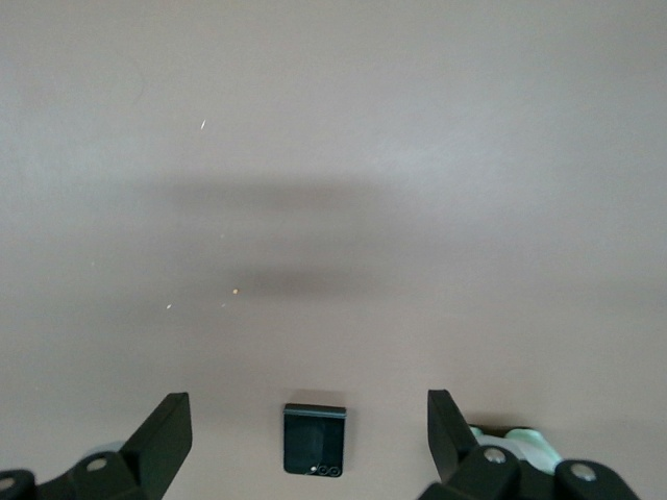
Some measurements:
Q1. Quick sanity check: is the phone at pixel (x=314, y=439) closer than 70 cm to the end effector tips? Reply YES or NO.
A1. YES

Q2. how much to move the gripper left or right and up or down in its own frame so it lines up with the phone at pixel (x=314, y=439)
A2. 1.1 cm left and 18.7 cm down

